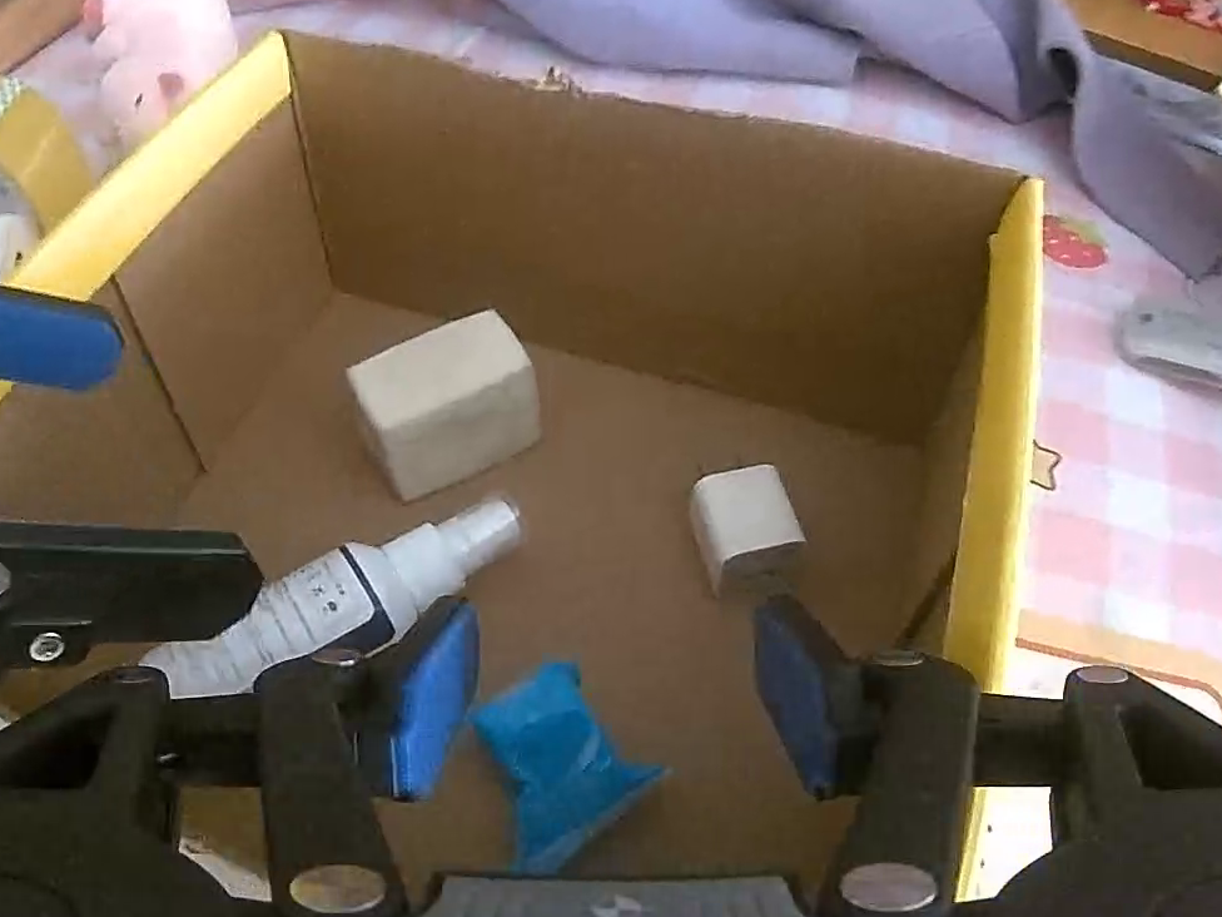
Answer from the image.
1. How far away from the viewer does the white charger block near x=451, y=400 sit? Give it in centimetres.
27.4 centimetres
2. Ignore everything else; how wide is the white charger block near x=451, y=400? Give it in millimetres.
54 millimetres
